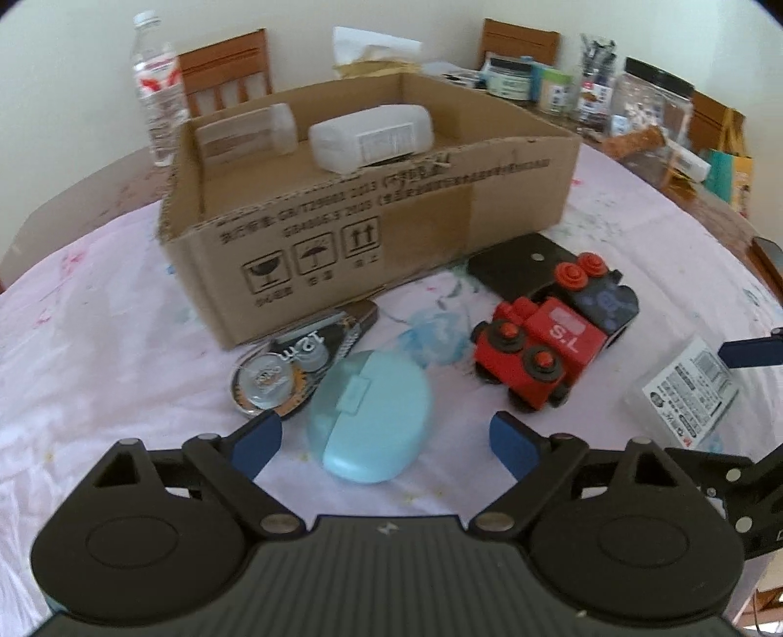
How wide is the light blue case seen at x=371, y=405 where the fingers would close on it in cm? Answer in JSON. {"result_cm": 4.8}
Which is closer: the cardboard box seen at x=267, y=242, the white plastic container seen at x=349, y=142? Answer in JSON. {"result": "cardboard box"}
